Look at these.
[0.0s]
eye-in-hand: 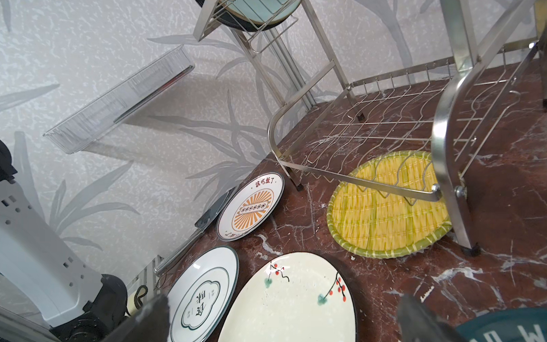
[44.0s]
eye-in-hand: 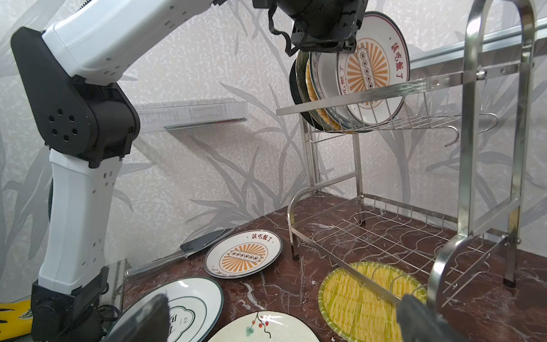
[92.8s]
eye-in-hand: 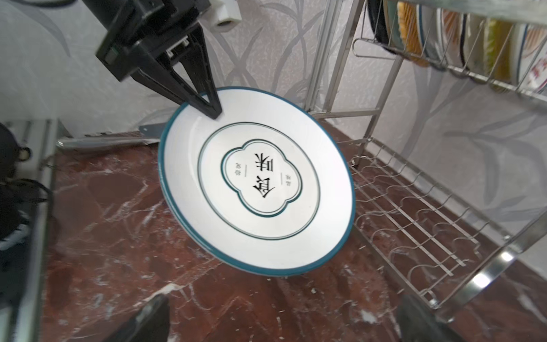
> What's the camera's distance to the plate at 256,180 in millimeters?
235 mm.
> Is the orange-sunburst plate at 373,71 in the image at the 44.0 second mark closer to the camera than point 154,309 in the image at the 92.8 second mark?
No.
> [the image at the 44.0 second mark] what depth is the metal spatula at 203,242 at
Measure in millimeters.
665 mm.
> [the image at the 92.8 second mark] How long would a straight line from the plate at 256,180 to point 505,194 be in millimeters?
560 mm.
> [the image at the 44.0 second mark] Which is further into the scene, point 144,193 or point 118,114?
Point 144,193.
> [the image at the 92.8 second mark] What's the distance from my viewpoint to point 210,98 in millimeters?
243 mm.
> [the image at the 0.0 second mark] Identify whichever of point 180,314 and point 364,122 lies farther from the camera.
Point 364,122.
